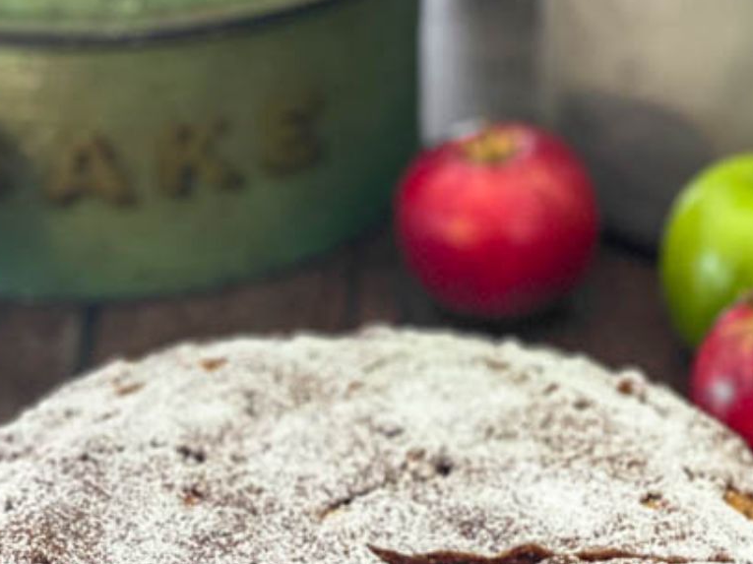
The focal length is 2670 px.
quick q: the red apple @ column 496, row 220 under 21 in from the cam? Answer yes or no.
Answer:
No
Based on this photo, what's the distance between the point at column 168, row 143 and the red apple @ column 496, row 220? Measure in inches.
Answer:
4.5 in
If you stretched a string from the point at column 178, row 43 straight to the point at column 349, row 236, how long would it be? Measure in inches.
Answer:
4.8 in
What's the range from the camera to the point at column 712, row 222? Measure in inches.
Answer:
35.0 in
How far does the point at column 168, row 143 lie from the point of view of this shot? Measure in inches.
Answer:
35.5 in
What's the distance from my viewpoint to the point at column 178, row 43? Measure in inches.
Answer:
34.6 in
